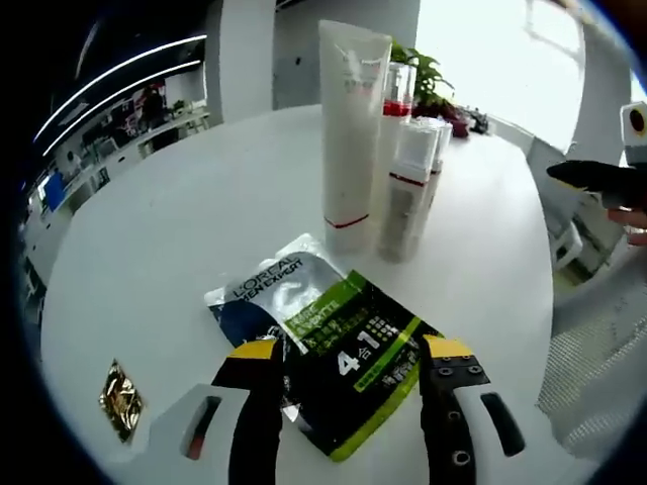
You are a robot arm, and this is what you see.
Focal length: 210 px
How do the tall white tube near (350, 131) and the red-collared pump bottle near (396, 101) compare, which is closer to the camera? The tall white tube
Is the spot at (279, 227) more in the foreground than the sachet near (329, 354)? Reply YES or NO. NO
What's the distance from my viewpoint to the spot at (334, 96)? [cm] 10.6 centimeters
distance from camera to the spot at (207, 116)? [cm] 154.6 centimeters
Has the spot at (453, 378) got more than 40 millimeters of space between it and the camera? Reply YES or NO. YES
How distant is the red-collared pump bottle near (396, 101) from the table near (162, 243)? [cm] 29.9 centimeters
